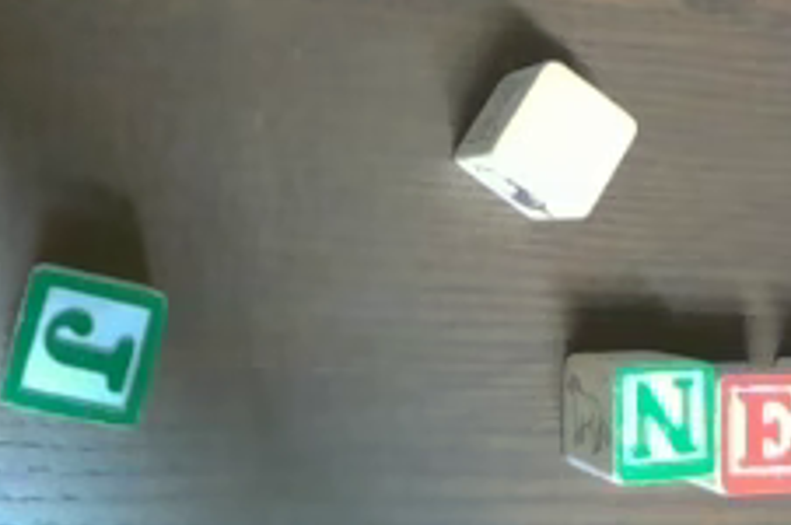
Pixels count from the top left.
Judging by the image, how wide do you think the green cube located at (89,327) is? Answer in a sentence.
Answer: To grasp the green cube located at (89,327), the gripper must open about 2.9 centimetres.
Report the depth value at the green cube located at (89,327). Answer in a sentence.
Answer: The image puts the green cube located at (89,327) at a depth of 24.8 centimetres.
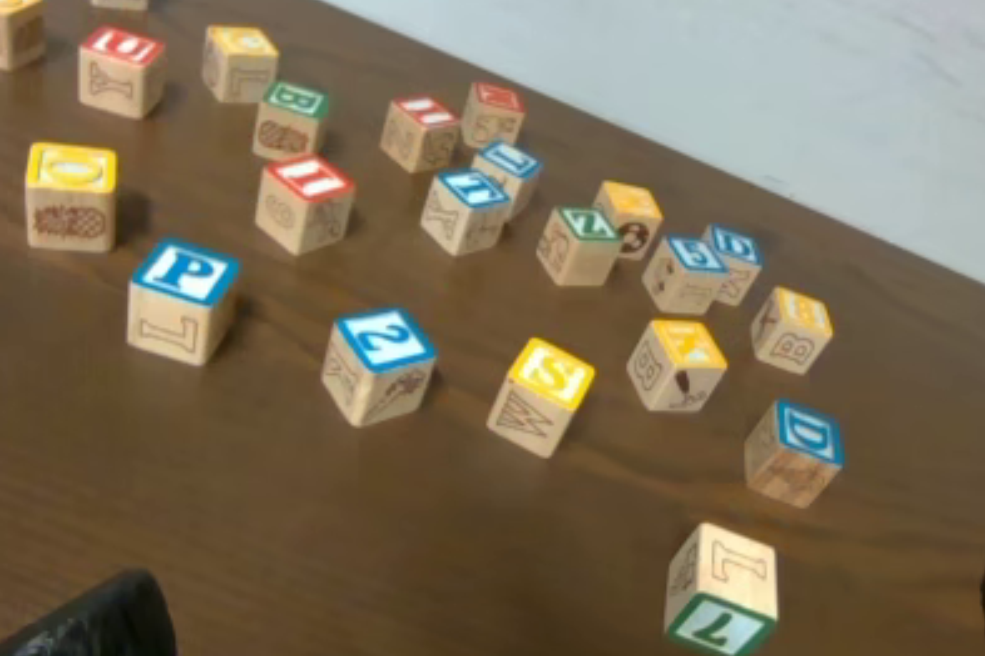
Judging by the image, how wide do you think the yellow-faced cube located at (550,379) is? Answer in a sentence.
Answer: To grasp the yellow-faced cube located at (550,379), the gripper must open about 2.8 centimetres.
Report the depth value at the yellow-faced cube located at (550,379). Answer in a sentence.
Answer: The image puts the yellow-faced cube located at (550,379) at a depth of 31.9 centimetres.
